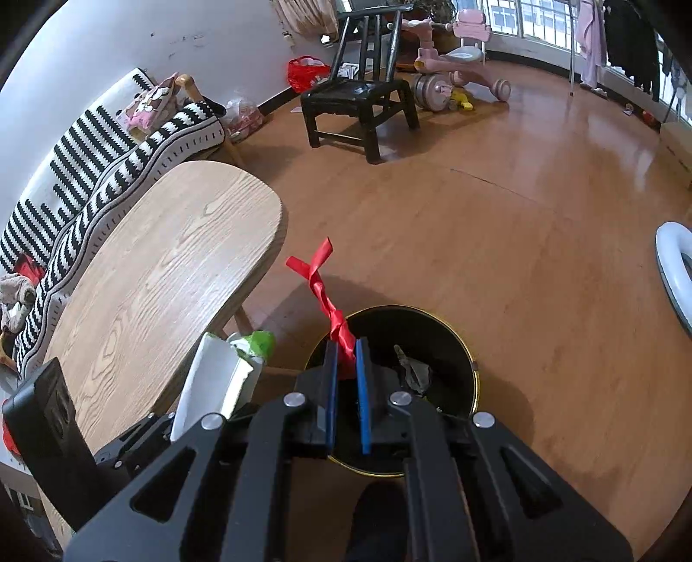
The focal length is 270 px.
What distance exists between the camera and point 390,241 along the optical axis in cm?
76.3

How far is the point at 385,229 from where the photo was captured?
0.791 metres

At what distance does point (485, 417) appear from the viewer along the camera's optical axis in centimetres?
6.4

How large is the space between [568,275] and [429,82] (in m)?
1.064

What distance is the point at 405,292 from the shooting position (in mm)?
667

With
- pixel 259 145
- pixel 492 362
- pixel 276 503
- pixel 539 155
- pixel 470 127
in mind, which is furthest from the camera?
pixel 259 145

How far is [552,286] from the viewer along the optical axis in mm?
552

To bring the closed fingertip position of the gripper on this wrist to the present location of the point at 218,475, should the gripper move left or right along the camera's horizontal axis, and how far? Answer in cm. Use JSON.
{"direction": "left", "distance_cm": 3.4}

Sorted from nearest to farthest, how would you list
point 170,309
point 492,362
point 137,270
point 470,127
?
1. point 170,309
2. point 137,270
3. point 492,362
4. point 470,127

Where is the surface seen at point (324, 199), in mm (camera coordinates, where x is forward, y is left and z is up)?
(941, 85, 307)

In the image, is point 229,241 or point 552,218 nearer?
point 229,241

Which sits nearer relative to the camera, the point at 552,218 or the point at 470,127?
the point at 552,218

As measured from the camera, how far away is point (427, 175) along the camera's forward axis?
87.3cm

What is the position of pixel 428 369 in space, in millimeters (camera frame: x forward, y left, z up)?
(473, -156, -166)

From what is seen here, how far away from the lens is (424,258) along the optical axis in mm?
703

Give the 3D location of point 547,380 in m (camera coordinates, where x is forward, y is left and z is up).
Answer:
(0.448, -0.460, -0.224)

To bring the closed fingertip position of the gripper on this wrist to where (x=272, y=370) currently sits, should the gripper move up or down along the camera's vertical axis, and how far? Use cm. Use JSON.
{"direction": "down", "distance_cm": 12.5}

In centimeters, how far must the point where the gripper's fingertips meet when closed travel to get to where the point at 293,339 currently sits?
58.5

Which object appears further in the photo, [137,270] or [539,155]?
[539,155]

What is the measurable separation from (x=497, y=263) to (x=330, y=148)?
0.907 m

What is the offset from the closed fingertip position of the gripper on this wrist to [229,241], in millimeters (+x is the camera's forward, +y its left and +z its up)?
(131, 126, 81)

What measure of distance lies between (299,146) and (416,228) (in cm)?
84.1

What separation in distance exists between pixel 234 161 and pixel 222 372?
50.47 inches

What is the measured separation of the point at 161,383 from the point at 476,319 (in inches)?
24.41

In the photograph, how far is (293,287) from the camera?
0.773 meters

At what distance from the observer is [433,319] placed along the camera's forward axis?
1.135 feet

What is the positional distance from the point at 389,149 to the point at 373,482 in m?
1.150
